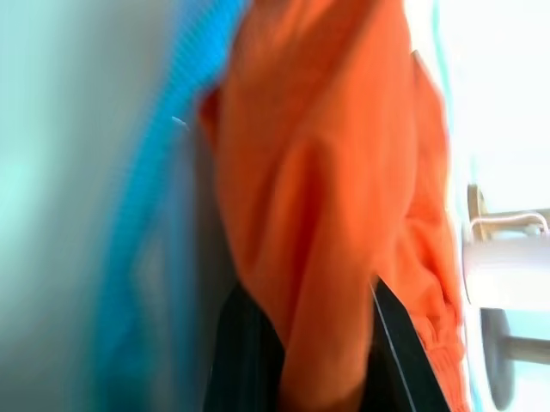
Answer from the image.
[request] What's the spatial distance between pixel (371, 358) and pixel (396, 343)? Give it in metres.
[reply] 0.005 metres
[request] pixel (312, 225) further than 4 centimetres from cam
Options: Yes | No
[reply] Yes
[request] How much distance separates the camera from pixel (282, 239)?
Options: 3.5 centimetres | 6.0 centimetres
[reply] 6.0 centimetres
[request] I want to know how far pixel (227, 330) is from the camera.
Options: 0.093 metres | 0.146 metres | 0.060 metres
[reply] 0.060 metres
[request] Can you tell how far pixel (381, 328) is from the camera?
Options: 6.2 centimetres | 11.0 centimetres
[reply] 6.2 centimetres
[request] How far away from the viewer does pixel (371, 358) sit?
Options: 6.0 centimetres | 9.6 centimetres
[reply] 6.0 centimetres
